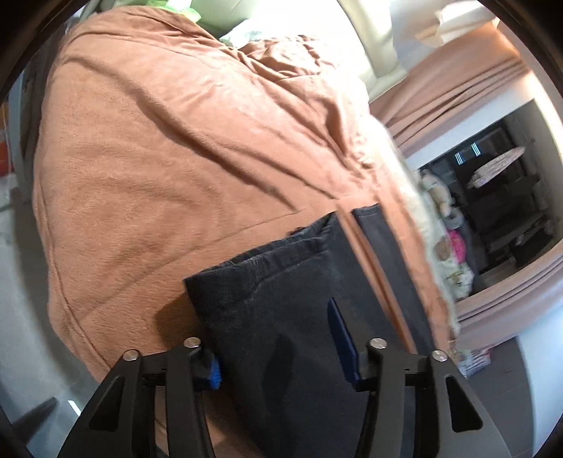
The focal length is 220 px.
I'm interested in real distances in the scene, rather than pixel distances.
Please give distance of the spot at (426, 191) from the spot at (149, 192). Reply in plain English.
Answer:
My estimate is 181.7 cm.
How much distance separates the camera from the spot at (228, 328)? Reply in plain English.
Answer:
10.3 cm, roughly.
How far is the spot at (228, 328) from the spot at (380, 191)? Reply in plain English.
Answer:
Roughly 62.4 cm.
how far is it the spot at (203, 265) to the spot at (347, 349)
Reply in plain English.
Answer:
Somewhere around 8.9 cm.
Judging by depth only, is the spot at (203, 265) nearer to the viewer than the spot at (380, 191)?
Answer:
Yes.
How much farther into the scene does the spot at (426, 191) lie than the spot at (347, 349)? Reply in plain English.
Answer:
Approximately 133.6 cm.
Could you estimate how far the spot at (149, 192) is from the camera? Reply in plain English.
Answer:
10.5 cm from the camera.
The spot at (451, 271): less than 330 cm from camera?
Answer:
Yes.
